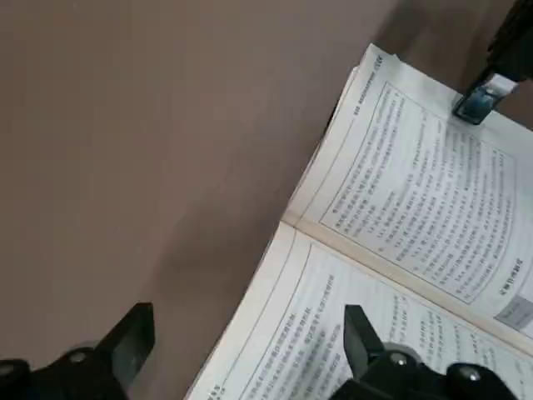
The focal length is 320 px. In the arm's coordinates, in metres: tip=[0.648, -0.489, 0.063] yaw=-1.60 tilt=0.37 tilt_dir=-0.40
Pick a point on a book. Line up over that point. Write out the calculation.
Book: at (405, 224)
Spot straight below the gripper: (247, 304)
Error right in the image: about 0.104 m
Error up in the image: about 0.048 m
Image right, in the arm's axes = (cos(yaw), sin(yaw)) = (cos(-1.60), sin(-1.60)) = (-0.029, -1.000)
Image up, in the arm's axes = (-sin(yaw), cos(yaw)) = (1.000, -0.029)
Move = error right * image right + error up * image up = 0.104 * (-0.029, -1.000) + 0.048 * (1.000, -0.029) = (0.045, -0.105) m
Target = tip + move = (0.648, -0.489) + (0.045, -0.105) = (0.693, -0.594) m
Distance to move = sqrt(0.045^2 + (-0.105)^2) = 0.114 m
Lined up to begin with (within 0.02 m)? 0.114 >= 0.02, so no
